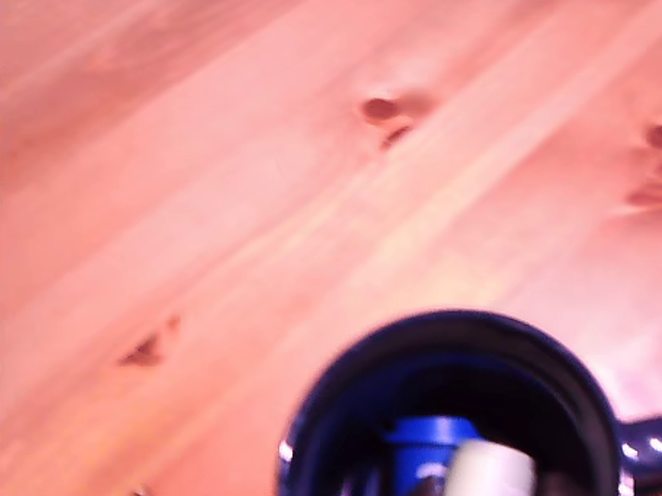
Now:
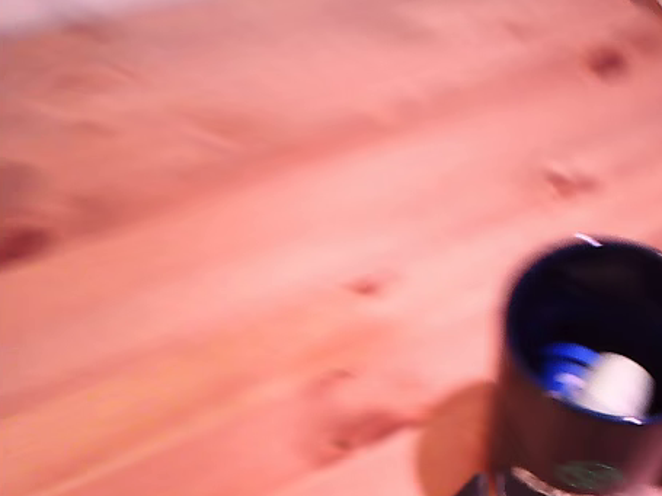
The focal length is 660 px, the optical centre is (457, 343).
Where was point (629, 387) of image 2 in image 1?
[502, 494]
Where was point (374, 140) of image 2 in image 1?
[111, 106]
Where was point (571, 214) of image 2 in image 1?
[403, 160]
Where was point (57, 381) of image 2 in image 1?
out of view
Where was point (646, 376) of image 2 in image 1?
[526, 452]
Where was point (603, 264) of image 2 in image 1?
[424, 341]
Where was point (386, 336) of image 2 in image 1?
[190, 420]
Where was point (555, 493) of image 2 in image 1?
out of view
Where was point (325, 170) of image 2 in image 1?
[51, 176]
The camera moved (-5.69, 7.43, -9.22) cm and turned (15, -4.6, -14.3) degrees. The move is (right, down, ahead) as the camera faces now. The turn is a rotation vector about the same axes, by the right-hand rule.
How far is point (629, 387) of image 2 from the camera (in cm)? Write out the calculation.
Same point in image 1: (502, 494)
Lens distortion: small
With the camera's turn undone = (502, 494) rotated by (-15, 4.6, 14.3) degrees = (497, 707)
Parallax in y = 707 − 387 = 320 px
Pixels from centre = 707 − 343 = 364 px
Depth = (focal length × move down − pixels from centre × move ahead) / parallax = (660 × 7.43 − 364 × (-9.22)) / 320 = (4903.8 − (-3356.08)) / 320 = 8259.88 / 320 = 25.8 cm
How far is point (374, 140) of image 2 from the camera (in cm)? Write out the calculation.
Same point in image 1: (111, 106)
Lens distortion: small
With the camera's turn undone = (111, 106) rotated by (-15, 4.6, 14.3) degrees = (237, 228)
Parallax in x = 237 − 374 = -137 px
Pixels from centre = 237 − 457 = -220 px
Depth = (focal length × move right − pixels from centre × move ahead) / parallax = (660 × (-5.69) − (-220) × (-9.22)) / (-137) = (-3755.4 − 2028.4) / (-137) = -5783.8 / (-137) = 42.2 cm
